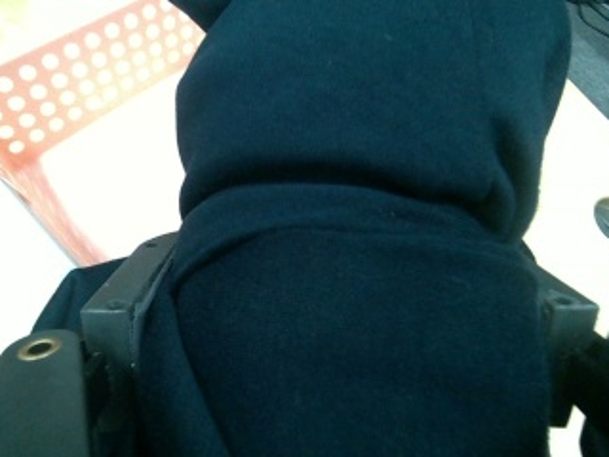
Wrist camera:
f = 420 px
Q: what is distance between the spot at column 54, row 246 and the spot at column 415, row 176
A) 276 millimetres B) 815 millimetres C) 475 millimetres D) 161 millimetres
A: A) 276 millimetres
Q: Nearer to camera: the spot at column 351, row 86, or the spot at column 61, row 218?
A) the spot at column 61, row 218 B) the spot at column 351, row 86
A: B) the spot at column 351, row 86
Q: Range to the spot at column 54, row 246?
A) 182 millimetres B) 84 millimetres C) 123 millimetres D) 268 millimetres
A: D) 268 millimetres
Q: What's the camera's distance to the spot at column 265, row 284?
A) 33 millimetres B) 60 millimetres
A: B) 60 millimetres
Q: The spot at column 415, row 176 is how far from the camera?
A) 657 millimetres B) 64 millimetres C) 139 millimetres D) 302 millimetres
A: B) 64 millimetres
